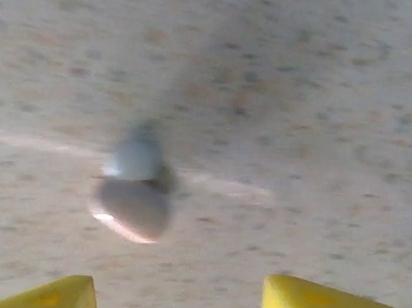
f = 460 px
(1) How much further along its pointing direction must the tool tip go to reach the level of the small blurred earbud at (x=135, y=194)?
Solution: About 3.8cm
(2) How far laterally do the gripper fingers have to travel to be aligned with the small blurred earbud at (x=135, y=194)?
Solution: Left by 1.1cm
